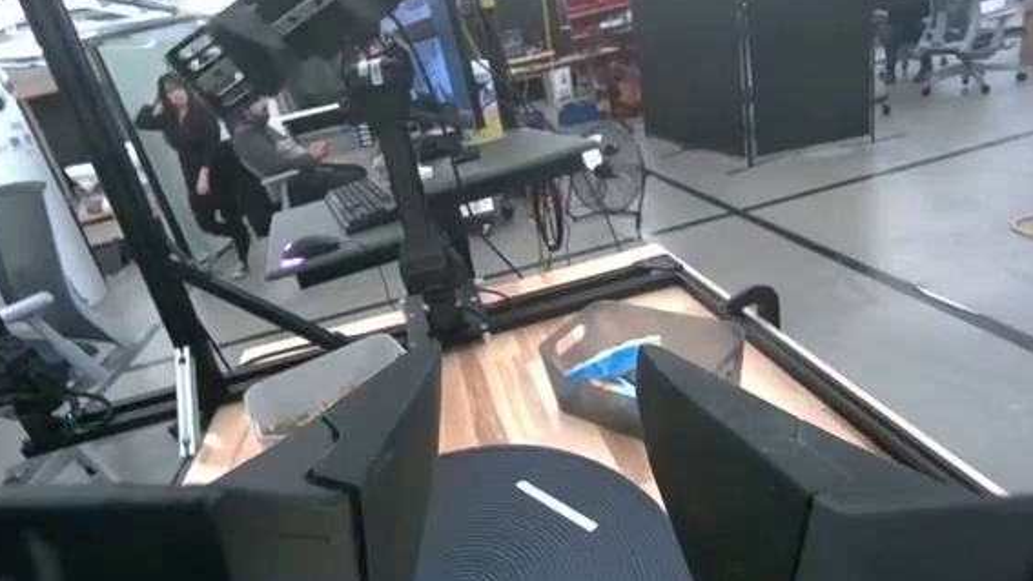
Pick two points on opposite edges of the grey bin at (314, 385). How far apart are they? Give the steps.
Physical size ≈ 18.8 cm
Opposite edges: (252, 423), (377, 335)
Size in pixels = √((377 − 252)² + (423 − 335)²) = 153 px
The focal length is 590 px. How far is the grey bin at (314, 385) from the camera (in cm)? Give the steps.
Depth = focal length × physical size ÷ size in pixels = 590 × 18.8 ÷ 153 = 72.5 cm
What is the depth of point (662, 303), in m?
0.883
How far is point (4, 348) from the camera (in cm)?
79.6
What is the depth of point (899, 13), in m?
4.799
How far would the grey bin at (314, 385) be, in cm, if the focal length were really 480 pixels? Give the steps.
Depth = focal length × physical size ÷ size in pixels = 480 × 18.8 ÷ 153 = 59.0 cm
